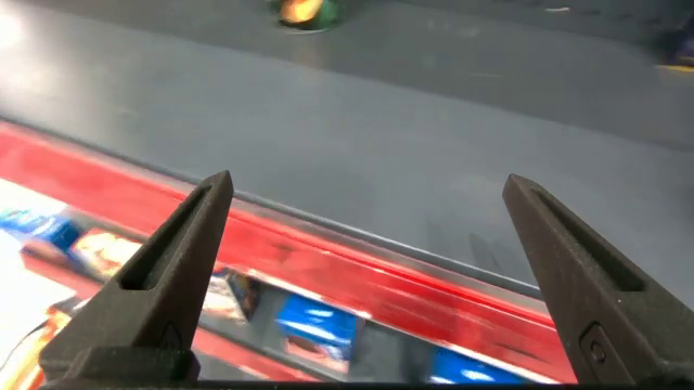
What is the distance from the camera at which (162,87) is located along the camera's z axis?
0.974ft

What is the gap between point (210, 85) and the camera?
303mm

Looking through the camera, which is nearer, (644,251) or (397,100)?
(644,251)

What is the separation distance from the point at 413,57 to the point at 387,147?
0.451 feet

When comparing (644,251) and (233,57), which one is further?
(233,57)

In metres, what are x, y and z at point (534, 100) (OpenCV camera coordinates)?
(0.166, -0.083, 0.311)

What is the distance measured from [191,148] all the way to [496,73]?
0.281 meters

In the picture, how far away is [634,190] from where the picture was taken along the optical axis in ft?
0.782

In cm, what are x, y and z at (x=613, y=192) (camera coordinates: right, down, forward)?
(18.0, -0.1, 23.7)

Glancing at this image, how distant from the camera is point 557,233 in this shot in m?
0.094

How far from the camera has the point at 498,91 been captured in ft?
1.047

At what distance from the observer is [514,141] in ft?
0.903

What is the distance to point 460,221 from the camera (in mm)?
222

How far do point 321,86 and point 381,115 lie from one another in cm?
6.3

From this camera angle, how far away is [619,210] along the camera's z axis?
8.86 inches

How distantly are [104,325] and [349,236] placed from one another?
0.495 ft

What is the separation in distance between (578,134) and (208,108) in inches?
11.64

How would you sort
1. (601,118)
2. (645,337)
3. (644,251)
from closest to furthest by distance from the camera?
(645,337) < (644,251) < (601,118)

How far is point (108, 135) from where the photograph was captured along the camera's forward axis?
0.253 m

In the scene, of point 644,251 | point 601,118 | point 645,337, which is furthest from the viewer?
point 601,118

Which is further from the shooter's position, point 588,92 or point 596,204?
point 588,92

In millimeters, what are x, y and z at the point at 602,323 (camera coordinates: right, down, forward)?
(56, 28, 77)

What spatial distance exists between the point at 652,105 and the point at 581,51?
3.91 inches
